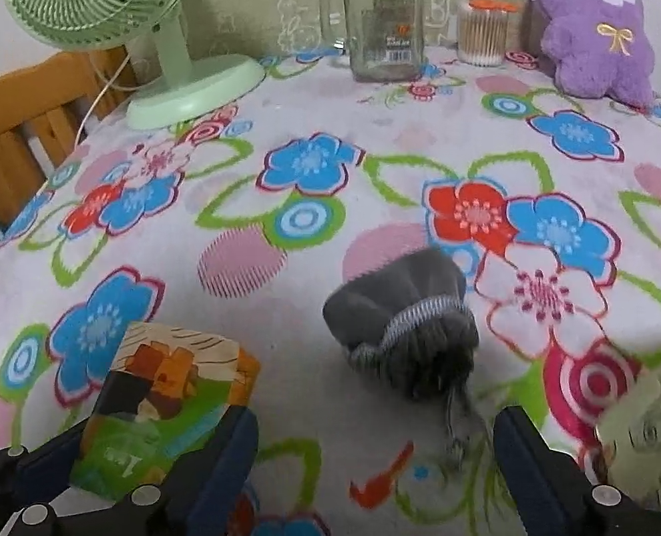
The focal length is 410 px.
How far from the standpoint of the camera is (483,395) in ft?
0.502

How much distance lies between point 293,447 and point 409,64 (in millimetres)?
353

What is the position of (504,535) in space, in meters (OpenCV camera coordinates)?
(0.060, 0.094, 0.113)

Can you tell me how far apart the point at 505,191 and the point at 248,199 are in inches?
6.56

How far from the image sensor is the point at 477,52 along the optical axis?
396mm

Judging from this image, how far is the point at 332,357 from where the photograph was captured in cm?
17.7

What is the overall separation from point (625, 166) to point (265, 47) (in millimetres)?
457

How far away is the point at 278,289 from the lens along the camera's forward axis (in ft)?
0.687

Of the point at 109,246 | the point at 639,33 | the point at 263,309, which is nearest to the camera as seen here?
the point at 263,309

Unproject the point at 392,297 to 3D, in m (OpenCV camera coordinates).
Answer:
(0.023, 0.011, 0.150)

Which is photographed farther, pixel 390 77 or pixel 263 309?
pixel 390 77

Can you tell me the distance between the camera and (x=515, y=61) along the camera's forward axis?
16.38 inches

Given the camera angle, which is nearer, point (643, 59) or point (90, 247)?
point (90, 247)

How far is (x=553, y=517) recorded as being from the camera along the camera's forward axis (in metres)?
0.063

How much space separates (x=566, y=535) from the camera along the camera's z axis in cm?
5.6

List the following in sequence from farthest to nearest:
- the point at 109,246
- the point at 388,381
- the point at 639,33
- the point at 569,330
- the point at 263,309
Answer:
the point at 639,33, the point at 109,246, the point at 263,309, the point at 569,330, the point at 388,381

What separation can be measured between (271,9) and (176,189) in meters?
0.322

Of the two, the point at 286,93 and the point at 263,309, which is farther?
the point at 286,93

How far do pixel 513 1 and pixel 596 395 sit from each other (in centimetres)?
48.2

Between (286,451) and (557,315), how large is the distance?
13.6cm

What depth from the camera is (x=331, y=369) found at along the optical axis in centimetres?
17.3

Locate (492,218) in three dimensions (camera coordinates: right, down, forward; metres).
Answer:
(0.093, -0.030, 0.224)

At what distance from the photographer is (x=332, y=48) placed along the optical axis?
1.597 feet
